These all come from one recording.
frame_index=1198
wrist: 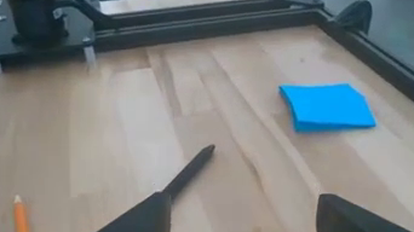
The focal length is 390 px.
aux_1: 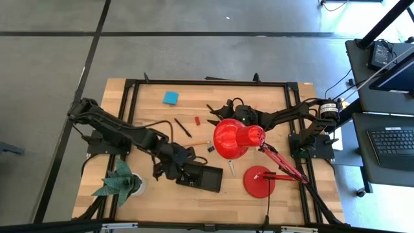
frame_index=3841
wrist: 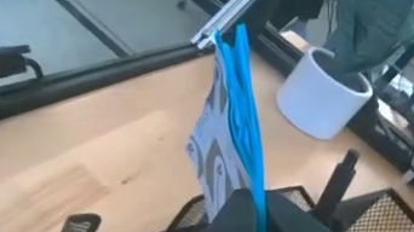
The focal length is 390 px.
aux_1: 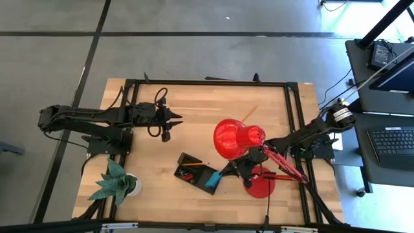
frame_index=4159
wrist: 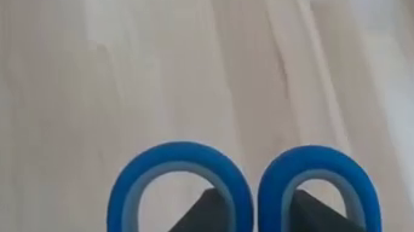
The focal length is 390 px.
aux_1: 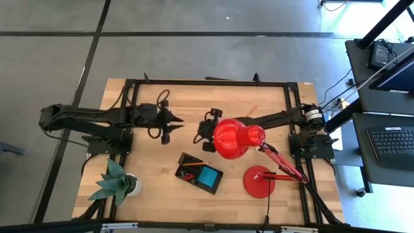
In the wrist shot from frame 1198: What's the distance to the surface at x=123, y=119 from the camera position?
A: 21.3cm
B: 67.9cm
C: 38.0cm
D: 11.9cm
C

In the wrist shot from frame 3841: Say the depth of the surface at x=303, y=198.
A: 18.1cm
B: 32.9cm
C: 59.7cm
B

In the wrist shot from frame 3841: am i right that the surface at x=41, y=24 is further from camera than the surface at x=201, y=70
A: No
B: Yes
B

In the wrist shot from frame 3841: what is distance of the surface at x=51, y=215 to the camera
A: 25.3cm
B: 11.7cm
A

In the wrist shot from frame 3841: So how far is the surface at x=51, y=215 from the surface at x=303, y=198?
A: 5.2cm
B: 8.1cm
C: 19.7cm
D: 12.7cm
C

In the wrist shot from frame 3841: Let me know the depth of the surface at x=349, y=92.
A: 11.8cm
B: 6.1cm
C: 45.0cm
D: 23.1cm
C

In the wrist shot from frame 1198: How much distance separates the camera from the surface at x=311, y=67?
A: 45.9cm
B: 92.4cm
A

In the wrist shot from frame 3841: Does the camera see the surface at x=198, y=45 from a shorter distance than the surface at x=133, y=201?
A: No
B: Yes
A

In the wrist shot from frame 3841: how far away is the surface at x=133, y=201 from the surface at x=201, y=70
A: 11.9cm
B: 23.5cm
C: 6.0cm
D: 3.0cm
B

